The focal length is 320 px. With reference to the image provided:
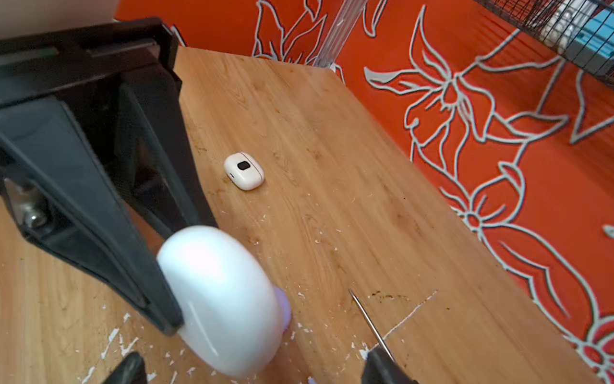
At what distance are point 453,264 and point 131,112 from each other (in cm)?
52.8

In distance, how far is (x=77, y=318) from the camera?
9.30 inches

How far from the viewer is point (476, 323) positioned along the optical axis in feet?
1.56

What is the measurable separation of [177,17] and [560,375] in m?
0.81

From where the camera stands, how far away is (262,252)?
37.2cm

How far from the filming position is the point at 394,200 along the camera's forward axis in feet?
1.90

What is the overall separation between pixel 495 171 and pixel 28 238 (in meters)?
0.68

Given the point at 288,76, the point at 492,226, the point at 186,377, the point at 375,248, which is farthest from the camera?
the point at 288,76

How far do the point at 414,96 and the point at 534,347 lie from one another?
0.45 metres

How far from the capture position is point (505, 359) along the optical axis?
46.0 cm

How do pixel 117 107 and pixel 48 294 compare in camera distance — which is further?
pixel 48 294

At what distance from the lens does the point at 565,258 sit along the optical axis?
0.57m

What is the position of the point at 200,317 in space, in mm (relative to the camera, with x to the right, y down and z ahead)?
(-32, 35, 93)

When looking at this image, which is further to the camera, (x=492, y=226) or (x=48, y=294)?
(x=492, y=226)

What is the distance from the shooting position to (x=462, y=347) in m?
0.43

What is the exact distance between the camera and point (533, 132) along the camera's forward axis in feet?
1.93

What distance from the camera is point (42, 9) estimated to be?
3.42 inches

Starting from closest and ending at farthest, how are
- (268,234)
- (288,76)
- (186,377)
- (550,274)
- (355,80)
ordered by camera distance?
1. (186,377)
2. (268,234)
3. (550,274)
4. (288,76)
5. (355,80)

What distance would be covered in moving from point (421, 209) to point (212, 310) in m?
0.56

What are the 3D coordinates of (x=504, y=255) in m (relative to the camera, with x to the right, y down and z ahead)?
(0.338, 0.103, 0.634)

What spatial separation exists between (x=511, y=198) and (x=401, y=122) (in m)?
0.25

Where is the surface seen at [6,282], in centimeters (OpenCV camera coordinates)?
(-23.9, 6.8, 22.4)
